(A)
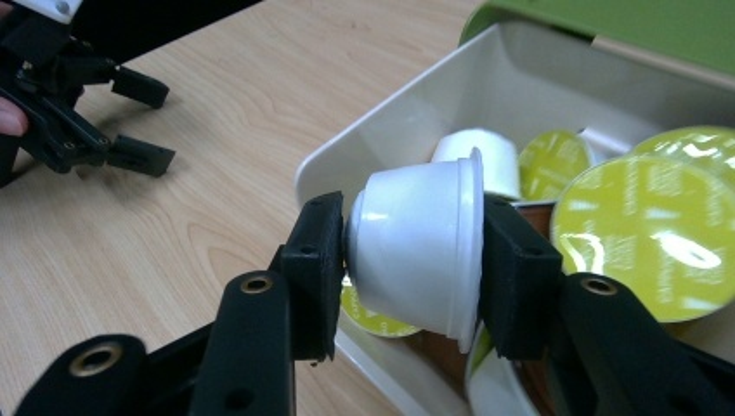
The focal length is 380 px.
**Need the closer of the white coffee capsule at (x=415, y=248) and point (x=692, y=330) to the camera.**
white coffee capsule at (x=415, y=248)

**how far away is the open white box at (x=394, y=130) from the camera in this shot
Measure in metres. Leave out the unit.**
0.160

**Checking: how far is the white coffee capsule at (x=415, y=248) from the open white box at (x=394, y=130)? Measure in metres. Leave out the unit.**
0.086

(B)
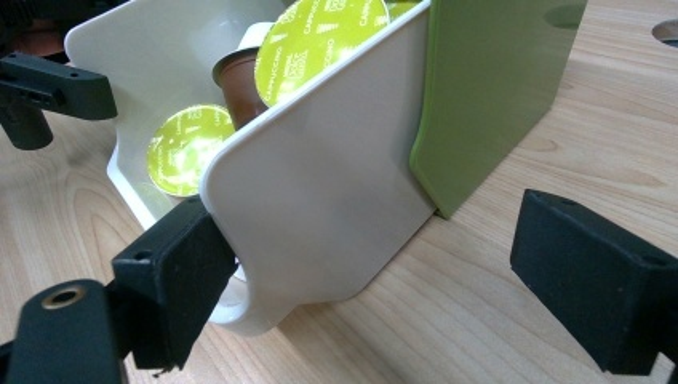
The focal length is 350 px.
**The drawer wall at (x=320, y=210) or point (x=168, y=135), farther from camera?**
point (x=168, y=135)

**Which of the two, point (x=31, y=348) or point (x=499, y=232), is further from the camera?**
point (x=499, y=232)

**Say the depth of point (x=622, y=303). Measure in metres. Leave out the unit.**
0.064

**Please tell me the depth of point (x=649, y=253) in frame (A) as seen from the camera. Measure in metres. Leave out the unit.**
0.116

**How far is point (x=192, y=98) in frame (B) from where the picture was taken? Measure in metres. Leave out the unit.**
0.194

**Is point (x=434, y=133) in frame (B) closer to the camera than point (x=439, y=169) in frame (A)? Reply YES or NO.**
NO

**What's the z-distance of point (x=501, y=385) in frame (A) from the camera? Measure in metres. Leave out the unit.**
0.126

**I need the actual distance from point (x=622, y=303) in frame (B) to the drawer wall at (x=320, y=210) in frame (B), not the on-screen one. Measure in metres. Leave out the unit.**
0.068

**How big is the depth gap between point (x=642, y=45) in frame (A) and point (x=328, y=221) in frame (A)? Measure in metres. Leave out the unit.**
0.053

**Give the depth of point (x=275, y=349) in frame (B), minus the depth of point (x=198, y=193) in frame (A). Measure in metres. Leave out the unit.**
-0.121

